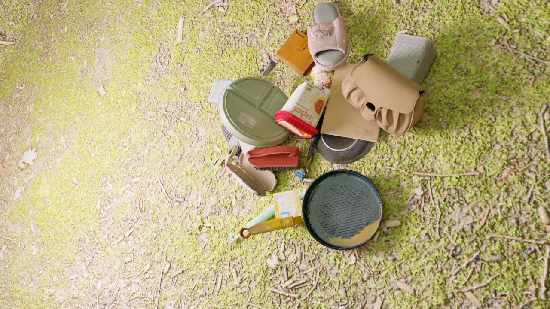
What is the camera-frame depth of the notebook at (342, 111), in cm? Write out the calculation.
Edges: (350, 63), (350, 137)
Physical span across the line of sight ~ 19.9 cm
Span in pixels = 137 - 63 = 74 px
Focal length ~ 390 px
Distance = focal length * physical span / span in pixels = 390 * 19.9 / 74 = 104.9 cm
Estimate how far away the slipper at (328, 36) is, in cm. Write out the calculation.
Edges: (320, 3), (332, 70)
Physical span across the line of sight ~ 19.3 cm
Span in pixels = sqrt((332 - 320)**2 + (70 - 3)**2) = 68 px
Distance = focal length * physical span / span in pixels = 390 * 19.3 / 68 = 110.7 cm
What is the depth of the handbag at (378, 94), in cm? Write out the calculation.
Edges: (348, 74), (418, 121)
Physical span across the line of sight ~ 20.4 cm
Span in pixels = sqrt((418 - 348)**2 + (121 - 74)**2) = 84 px
Distance = focal length * physical span / span in pixels = 390 * 20.4 / 84 = 94.7 cm
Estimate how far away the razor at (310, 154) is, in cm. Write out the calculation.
Edges: (318, 135), (297, 178)
Physical span across the line of sight ~ 13.3 cm
Span in pixels = sqrt((318 - 297)**2 + (178 - 135)**2) = 48 px
Distance = focal length * physical span / span in pixels = 390 * 13.3 / 48 = 108.1 cm
